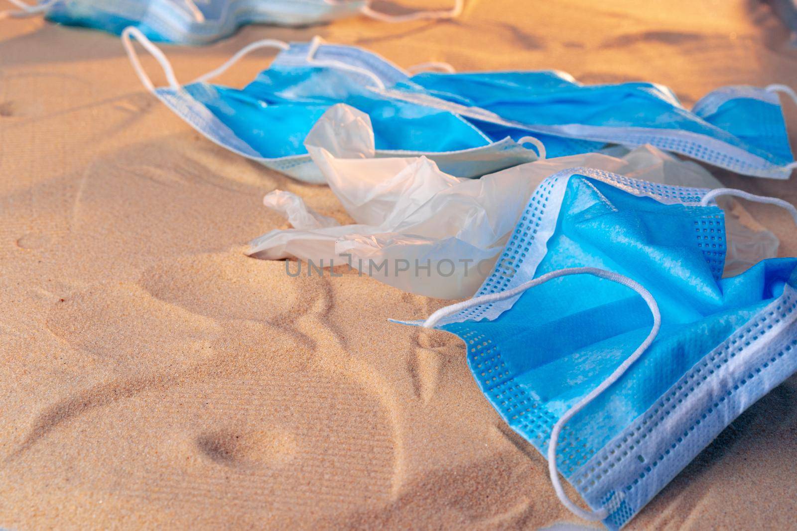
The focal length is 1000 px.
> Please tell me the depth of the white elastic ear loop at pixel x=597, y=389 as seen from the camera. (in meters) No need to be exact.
0.32 m
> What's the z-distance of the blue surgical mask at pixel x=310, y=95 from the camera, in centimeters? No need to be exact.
48 cm
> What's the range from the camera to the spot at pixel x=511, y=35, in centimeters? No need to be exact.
62 cm
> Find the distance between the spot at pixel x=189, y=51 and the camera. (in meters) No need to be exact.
0.57 m
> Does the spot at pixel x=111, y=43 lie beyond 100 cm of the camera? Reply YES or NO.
NO
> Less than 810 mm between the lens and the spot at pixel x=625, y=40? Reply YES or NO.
YES
